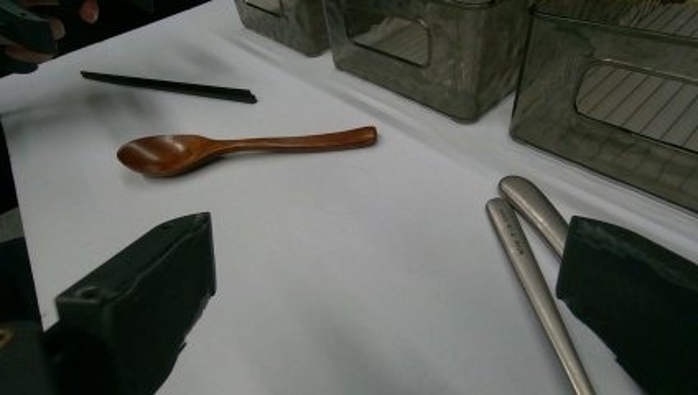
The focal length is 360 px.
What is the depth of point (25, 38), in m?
0.22
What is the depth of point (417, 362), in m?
0.14
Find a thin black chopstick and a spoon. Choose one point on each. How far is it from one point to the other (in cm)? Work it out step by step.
Thin black chopstick: pixel (229, 94), depth ≈ 31.3 cm
Spoon: pixel (155, 155), depth ≈ 24.9 cm
Offset across the image ≈ 6.8 cm
Depth offset = 31.3 − 24.9 = 6.4 cm
Total distance = √(offset across the image² + depth offset²) = √(6.8² + 6.4²) = 9.3 cm
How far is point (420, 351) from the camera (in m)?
0.15
